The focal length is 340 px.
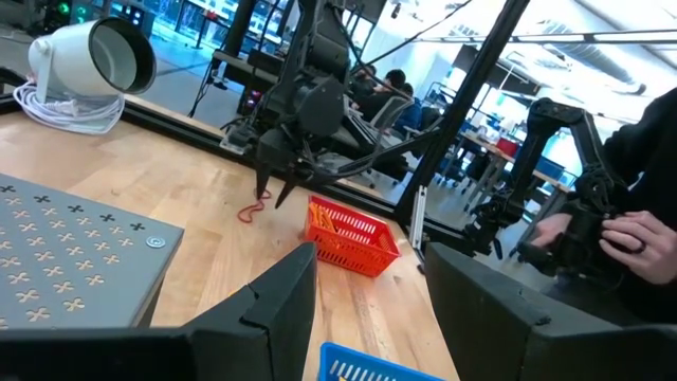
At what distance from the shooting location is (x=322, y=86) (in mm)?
448

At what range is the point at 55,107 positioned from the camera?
524 mm

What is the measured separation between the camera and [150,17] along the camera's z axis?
4.018 m

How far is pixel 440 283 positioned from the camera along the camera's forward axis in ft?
0.304

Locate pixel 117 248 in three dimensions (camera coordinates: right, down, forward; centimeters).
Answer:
(-11.5, 2.8, 17.5)

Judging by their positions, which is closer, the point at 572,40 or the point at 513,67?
the point at 572,40

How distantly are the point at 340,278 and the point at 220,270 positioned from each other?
0.174 m

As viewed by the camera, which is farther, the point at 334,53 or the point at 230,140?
the point at 230,140

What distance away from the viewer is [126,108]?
0.679 metres

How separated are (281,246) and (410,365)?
23.9 centimetres

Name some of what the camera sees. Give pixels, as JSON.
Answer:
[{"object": "band", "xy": [255, 207]}]

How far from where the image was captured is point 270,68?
113.1cm

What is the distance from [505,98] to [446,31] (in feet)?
3.558

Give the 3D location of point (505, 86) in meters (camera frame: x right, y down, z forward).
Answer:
(2.032, -1.342, 4.215)

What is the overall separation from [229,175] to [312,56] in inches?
11.03

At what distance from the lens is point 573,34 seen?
332.6 cm

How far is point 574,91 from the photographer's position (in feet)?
13.262

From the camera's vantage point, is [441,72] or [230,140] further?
[441,72]
